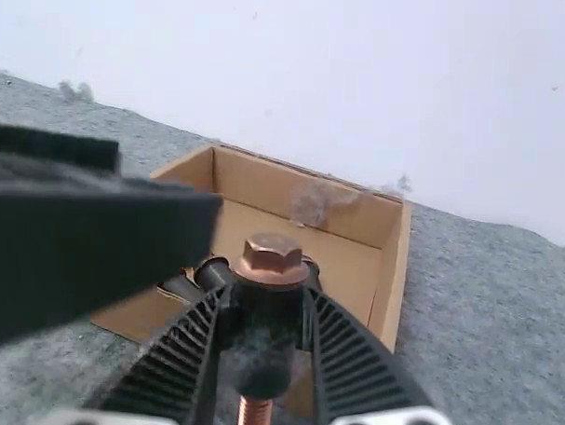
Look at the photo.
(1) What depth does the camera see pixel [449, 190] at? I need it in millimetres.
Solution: The depth is 393 mm.
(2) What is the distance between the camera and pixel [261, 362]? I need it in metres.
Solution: I'd say 0.111 m.
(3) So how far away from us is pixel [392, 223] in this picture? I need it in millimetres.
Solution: The camera is 288 mm from pixel [392, 223].
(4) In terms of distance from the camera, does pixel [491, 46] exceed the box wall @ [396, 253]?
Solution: yes
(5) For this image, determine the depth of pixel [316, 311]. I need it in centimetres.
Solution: Pixel [316, 311] sits about 10.9 cm away.
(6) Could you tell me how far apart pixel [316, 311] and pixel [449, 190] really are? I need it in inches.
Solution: Looks like 12.7 in.
